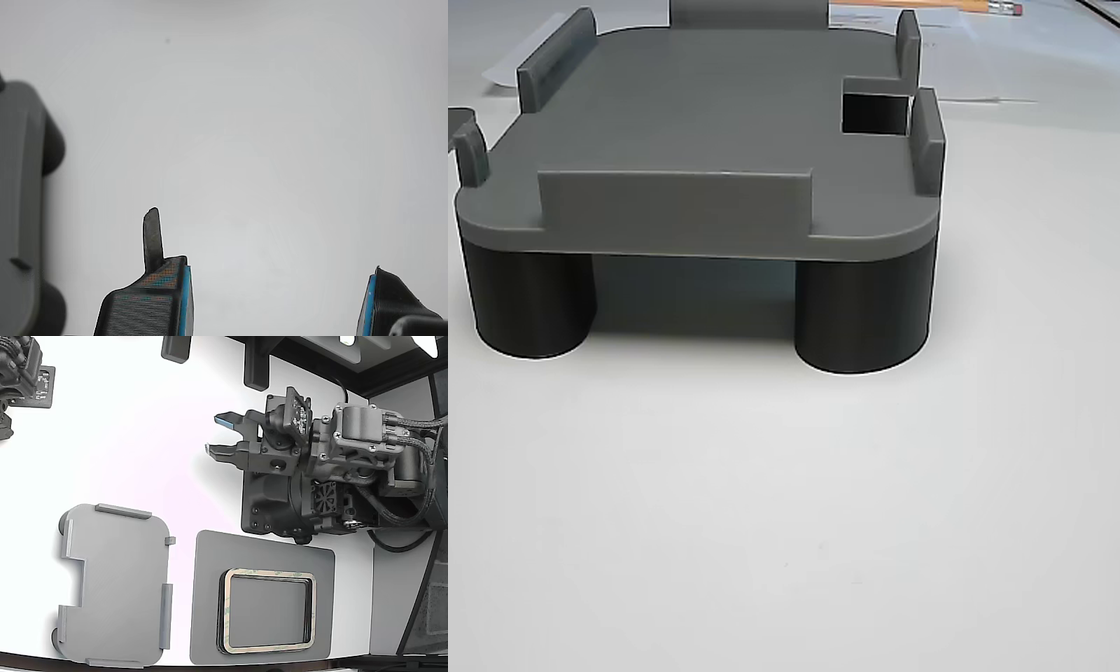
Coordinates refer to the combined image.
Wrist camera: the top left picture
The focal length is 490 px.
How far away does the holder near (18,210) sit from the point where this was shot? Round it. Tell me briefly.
The holder near (18,210) lies at roughly 22 cm from the camera.
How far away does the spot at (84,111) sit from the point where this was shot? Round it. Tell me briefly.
The spot at (84,111) lies at roughly 33 cm from the camera.
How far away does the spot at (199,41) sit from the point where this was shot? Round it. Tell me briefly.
The spot at (199,41) lies at roughly 36 cm from the camera.
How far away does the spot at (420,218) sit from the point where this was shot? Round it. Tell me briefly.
The spot at (420,218) lies at roughly 29 cm from the camera.
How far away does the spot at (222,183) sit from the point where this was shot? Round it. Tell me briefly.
The spot at (222,183) lies at roughly 31 cm from the camera.
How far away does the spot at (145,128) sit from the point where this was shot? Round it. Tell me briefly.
The spot at (145,128) lies at roughly 33 cm from the camera.
